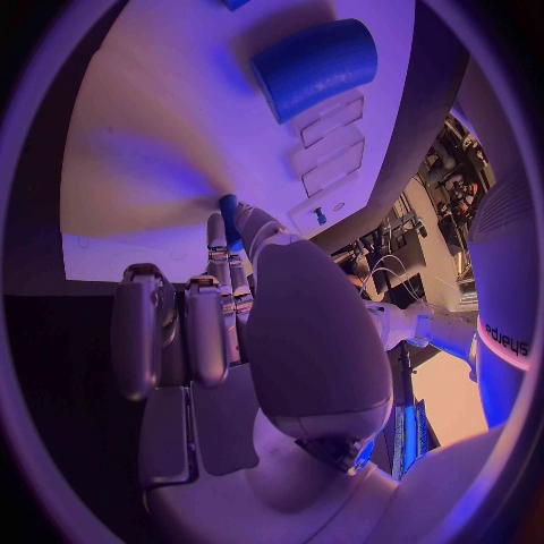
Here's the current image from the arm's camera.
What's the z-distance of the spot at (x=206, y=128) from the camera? 7.2 cm, roughly.
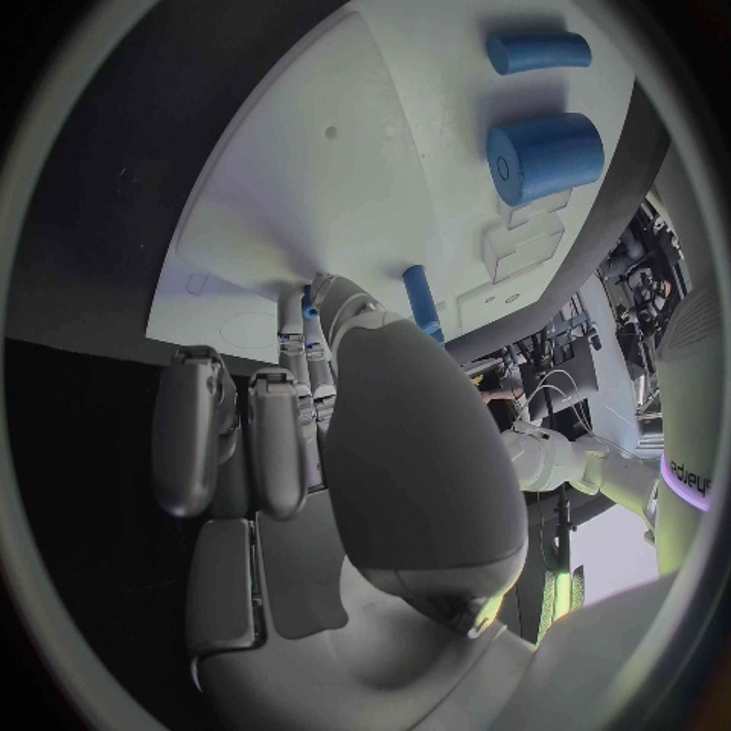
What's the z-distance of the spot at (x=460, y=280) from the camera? 18.1 cm, roughly.
